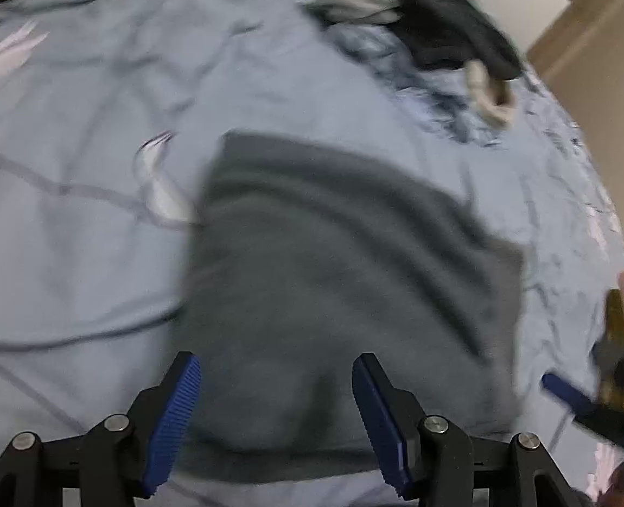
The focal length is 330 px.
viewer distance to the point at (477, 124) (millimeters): 431
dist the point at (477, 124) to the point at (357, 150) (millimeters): 256
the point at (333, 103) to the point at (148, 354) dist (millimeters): 298
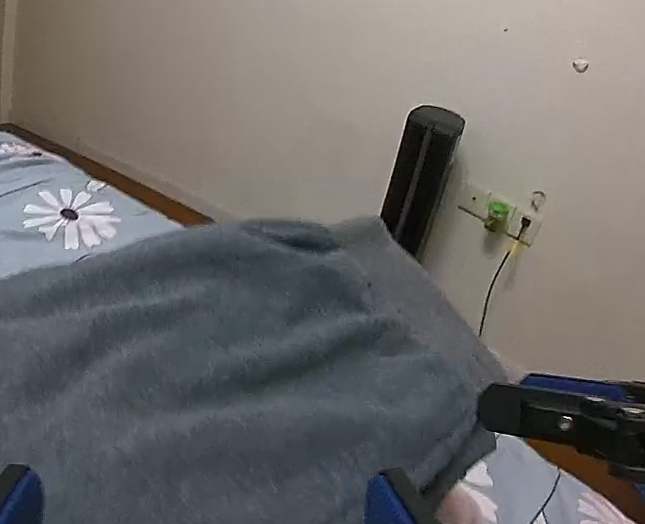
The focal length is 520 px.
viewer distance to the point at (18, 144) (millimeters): 918
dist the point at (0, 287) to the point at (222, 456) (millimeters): 141
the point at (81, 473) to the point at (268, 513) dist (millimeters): 58
